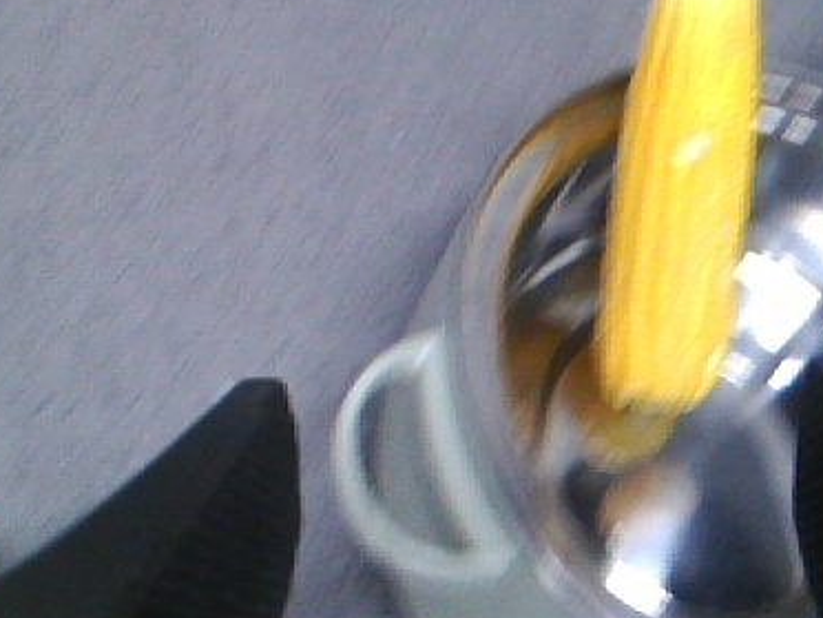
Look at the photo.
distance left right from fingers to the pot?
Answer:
right by 13 millimetres
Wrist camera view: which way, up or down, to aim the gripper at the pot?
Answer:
down
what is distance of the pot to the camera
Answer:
~296 millimetres
